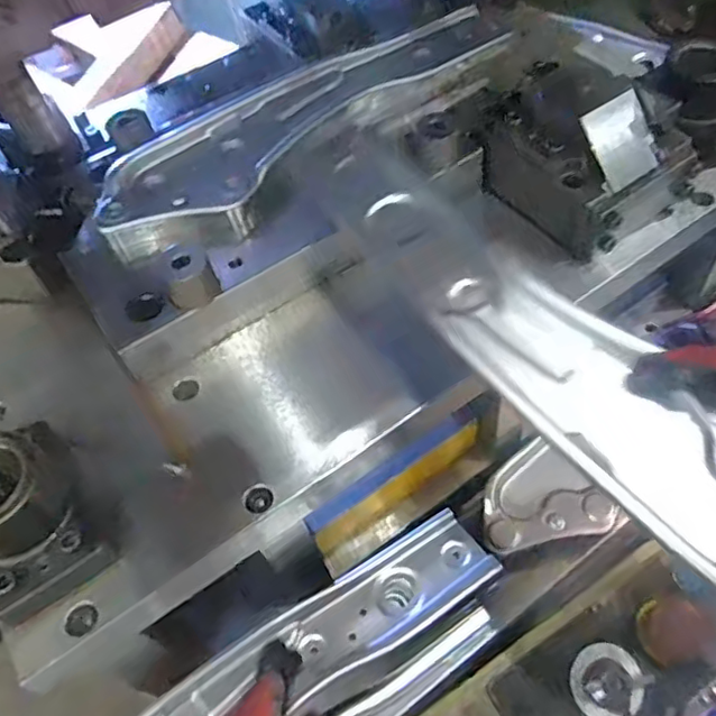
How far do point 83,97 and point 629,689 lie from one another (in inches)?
50.21

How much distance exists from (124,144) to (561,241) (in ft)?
1.38

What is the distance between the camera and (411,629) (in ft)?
1.75

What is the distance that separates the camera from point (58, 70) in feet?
4.45

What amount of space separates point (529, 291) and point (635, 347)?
0.08m

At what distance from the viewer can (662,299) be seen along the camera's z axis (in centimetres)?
78.0

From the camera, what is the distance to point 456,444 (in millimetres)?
695

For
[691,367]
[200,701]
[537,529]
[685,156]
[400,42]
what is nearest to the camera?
[691,367]

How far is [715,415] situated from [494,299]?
0.16 meters

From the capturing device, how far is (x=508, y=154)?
1.921 feet

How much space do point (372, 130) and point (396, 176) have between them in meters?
0.05

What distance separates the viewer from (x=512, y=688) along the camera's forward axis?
2.003 feet

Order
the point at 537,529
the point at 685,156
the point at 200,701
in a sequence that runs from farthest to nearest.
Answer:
the point at 537,529
the point at 685,156
the point at 200,701

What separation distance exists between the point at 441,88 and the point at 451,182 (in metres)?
0.10

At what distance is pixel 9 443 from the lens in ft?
1.46

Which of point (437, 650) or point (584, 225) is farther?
point (437, 650)

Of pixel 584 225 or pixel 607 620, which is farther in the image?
pixel 607 620

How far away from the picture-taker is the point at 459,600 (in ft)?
1.79

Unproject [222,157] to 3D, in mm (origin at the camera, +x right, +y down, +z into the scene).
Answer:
(-120, -180, 601)

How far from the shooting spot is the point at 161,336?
541mm

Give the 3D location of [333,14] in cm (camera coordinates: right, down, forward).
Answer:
(-2.4, -36.6, 70.7)

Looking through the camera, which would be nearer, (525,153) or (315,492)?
(525,153)

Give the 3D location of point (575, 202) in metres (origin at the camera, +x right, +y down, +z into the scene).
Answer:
(0.185, -0.132, 0.550)
